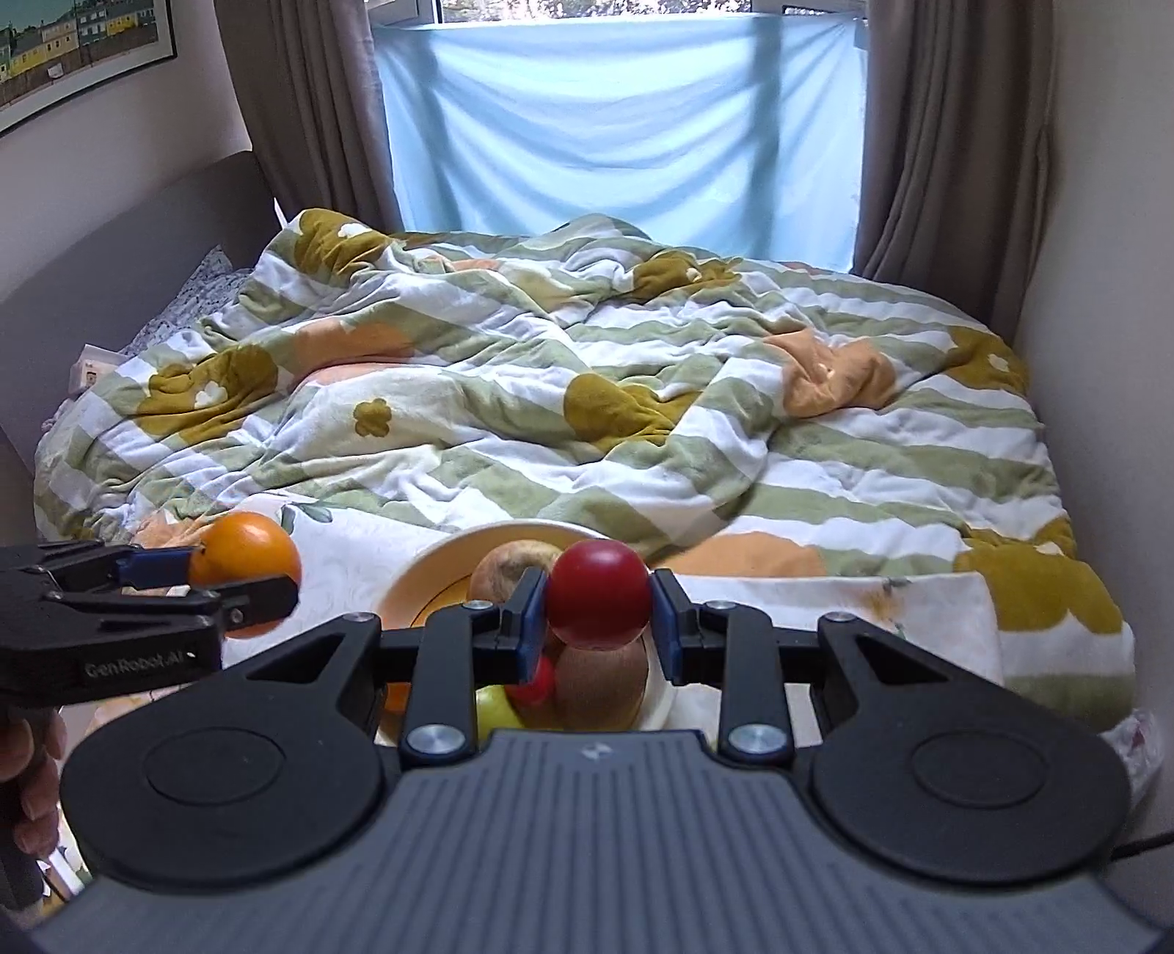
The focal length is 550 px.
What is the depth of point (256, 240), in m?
1.301
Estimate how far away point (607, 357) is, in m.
0.882
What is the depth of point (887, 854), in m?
0.035
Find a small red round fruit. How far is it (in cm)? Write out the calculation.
Location: (599, 601)
Edges: (599, 540), (599, 649)
Apparent size = 649 - 540 = 109 px
True size ≈ 2.6 cm
Distance from the camera = focal length · true size / apparent size = 550 · 2.6 / 109 = 13.1 cm
